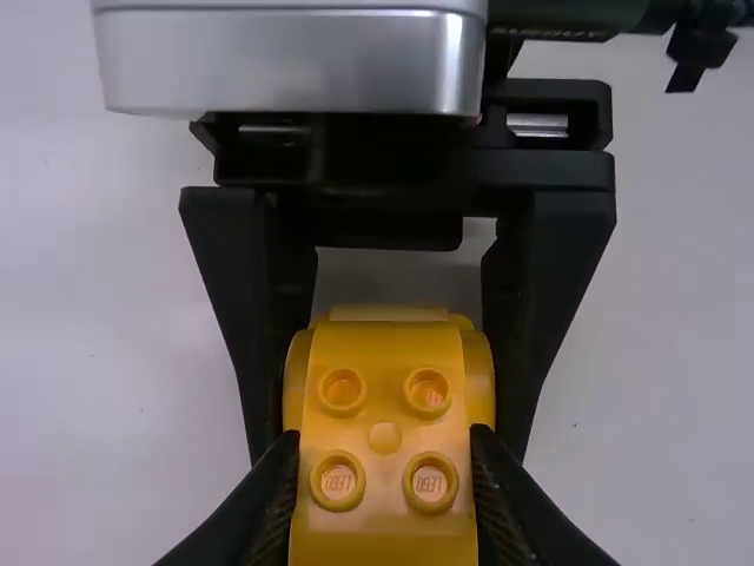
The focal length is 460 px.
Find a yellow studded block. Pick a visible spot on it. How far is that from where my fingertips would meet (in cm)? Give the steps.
Where the fingertips would meet: pixel (389, 454), depth ≈ 9.5 cm
Yellow studded block: pixel (384, 407), depth ≈ 9.2 cm
Ahead = object depth − fingertip depth = 9.2 − 9.5 = -0.3 cm
Right of the fingertips ≈ -0.1 cm
Down from the fingertips ≈ -1.1 cm
Total distance = √(ahead² + right² + down²) = √((-0.3)² + (-0.1)² + (-1.1)²) = 1.1 cm
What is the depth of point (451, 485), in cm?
8.3
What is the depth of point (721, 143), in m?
0.208
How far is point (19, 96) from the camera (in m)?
0.235
